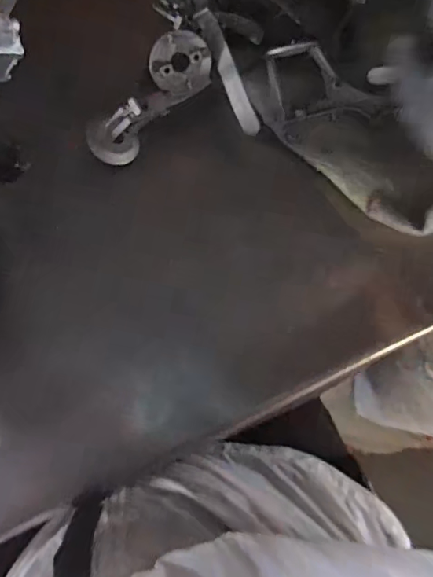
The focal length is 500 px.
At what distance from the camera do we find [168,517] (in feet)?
1.15

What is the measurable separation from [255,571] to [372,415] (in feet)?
1.87

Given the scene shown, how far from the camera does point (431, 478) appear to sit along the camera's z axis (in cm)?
124.0

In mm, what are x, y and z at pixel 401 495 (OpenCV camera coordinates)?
(433, 469, 1277)

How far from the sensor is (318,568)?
246mm

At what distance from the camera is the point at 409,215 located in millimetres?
369

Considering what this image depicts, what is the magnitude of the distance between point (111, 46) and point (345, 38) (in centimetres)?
24.7

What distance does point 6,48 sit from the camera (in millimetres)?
183

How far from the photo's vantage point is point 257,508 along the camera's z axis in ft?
1.22

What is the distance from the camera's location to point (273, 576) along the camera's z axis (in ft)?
0.82

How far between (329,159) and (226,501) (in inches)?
10.28

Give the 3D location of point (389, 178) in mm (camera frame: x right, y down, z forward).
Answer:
(130, -86, 374)

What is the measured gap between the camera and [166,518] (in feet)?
1.15

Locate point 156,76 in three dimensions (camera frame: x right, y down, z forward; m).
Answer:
(-0.043, -0.153, 0.334)

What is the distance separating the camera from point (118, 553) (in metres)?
0.31
